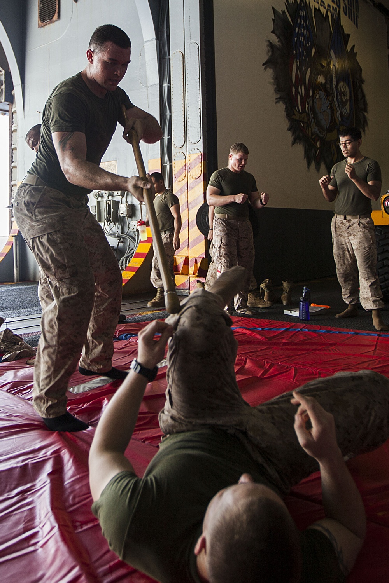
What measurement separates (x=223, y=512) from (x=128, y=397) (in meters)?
0.42

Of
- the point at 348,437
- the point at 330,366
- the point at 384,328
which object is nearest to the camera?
the point at 348,437

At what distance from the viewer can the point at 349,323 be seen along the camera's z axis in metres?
3.96

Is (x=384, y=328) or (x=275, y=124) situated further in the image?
(x=275, y=124)

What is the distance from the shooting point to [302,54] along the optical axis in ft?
24.7

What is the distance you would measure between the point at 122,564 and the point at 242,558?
1.71 feet

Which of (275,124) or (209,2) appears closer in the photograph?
(209,2)

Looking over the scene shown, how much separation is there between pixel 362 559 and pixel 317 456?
327 millimetres

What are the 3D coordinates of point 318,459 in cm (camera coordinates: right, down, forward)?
(28, 38, 98)

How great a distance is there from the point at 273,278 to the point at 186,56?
3352mm

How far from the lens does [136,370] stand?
1133 mm

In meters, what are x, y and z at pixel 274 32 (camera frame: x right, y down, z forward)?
(1.25, -4.05, 6.83)

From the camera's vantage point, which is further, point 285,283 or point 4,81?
point 4,81

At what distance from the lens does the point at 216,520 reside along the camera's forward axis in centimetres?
75

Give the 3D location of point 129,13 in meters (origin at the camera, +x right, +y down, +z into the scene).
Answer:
(-1.01, -4.31, 6.76)

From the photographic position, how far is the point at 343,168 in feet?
13.5

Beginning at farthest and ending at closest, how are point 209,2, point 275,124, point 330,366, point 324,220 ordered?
point 324,220 → point 275,124 → point 209,2 → point 330,366

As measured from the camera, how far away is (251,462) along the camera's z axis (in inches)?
43.0

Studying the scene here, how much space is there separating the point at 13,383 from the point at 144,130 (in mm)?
1568

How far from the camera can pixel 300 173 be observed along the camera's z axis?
752 centimetres

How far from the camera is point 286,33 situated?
23.3 feet

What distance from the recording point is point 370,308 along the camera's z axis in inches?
148

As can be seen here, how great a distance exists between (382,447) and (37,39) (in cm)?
919
